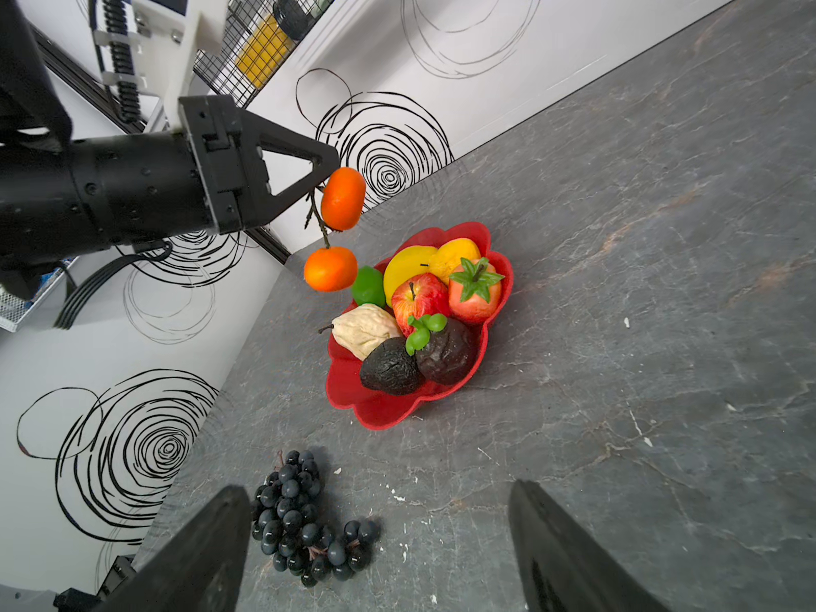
| the glossy red flower-shaped bowl at column 377, row 413 offset from gripper (L/R) | right 0.2 centimeters |
| the glossy red flower-shaped bowl at column 377, row 413 camera range | 35.5 centimeters |
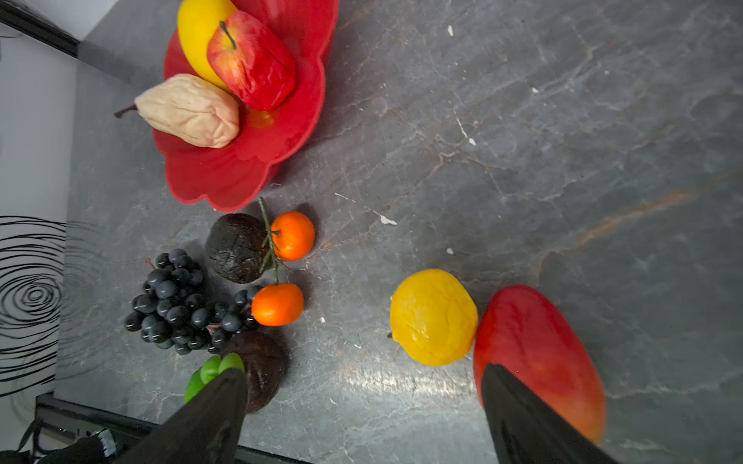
| the yellow fruit at column 433, row 317 offset from gripper (L/R) | right 4.2 centimeters |
| the yellow fruit at column 433, row 317 camera range | 14.7 centimeters |
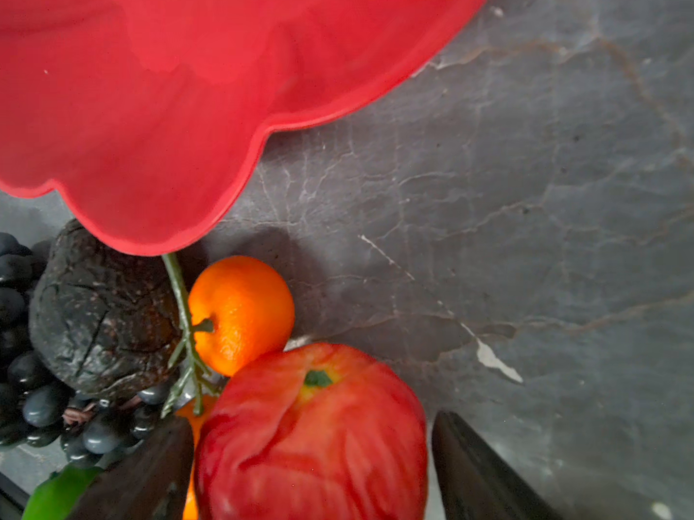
| the red flower-shaped fruit bowl at column 108, row 106 offset from gripper (L/R) | left 8.9 centimeters |
| the apple at column 310, row 458 camera range | 7.3 centimeters |
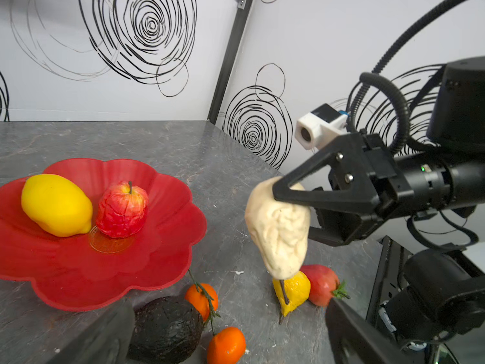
| the cream fruit at column 278, row 235 offset from gripper (L/R) | right 4.5 centimeters |
| the avocado at column 165, row 331 camera range | 20.1 centimeters |
